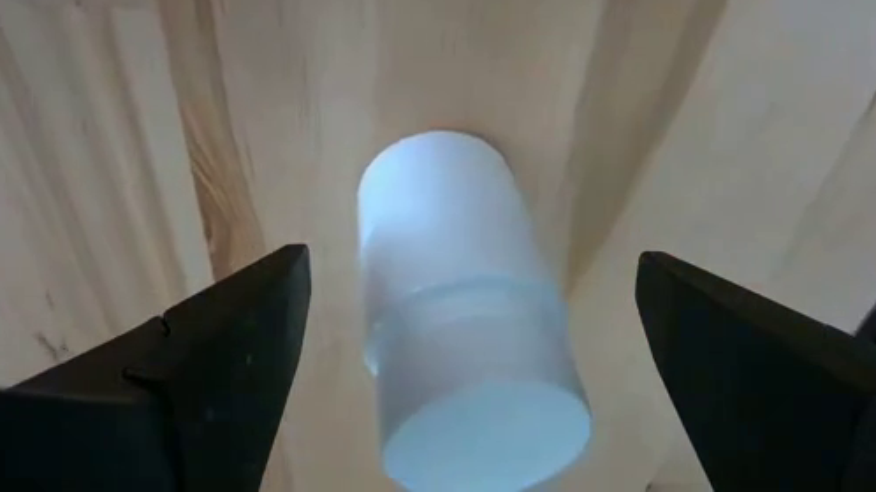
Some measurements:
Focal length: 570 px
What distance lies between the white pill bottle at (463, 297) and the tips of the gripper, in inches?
0.3 inches
